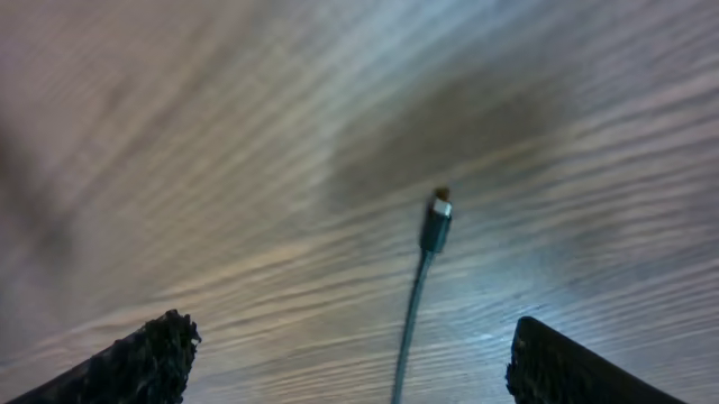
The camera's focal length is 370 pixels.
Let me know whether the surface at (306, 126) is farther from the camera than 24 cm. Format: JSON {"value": false}
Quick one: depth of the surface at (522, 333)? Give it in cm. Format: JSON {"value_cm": 9.0}
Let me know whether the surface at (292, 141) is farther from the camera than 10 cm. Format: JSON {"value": true}
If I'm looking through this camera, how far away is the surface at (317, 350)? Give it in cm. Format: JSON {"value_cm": 22.9}
